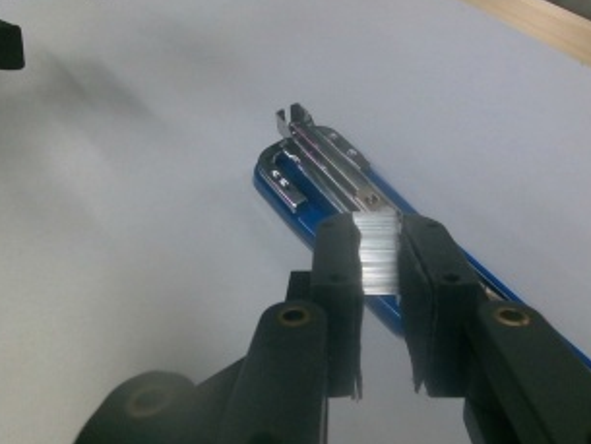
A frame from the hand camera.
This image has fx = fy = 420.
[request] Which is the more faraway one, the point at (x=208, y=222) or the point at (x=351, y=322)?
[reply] point at (x=208, y=222)
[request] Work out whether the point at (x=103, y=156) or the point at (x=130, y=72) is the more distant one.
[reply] point at (x=130, y=72)
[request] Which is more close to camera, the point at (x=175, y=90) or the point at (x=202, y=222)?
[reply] point at (x=202, y=222)
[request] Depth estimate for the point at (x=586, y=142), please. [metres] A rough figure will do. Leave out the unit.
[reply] 0.25
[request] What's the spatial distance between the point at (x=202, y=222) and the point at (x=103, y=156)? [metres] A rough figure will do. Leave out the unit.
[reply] 0.09
